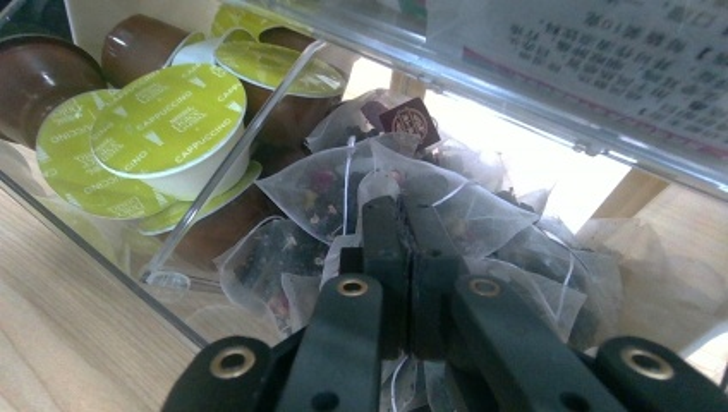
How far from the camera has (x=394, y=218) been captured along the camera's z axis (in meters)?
0.094

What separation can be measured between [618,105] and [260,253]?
113mm

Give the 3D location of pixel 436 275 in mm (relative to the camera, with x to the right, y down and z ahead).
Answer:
(15, 15, 78)

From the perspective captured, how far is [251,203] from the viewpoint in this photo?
13.9 cm

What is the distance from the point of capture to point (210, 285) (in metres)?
0.129

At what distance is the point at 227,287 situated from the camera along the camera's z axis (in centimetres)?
13.1

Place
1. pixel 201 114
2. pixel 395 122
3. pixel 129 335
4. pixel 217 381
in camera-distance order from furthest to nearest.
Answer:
pixel 129 335 → pixel 395 122 → pixel 201 114 → pixel 217 381

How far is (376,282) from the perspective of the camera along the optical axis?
73 mm

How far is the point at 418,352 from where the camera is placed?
0.274ft

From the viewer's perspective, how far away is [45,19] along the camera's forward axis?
0.534 feet

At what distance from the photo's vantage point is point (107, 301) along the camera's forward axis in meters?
0.177

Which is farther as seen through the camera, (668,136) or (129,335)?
(129,335)

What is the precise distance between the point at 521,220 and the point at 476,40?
0.064 meters

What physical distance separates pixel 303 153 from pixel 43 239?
0.526ft

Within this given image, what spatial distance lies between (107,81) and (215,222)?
0.325 ft

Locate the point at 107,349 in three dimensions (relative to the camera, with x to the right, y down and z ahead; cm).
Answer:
(-11.2, 6.3, 16.3)

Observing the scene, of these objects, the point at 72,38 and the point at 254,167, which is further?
the point at 72,38
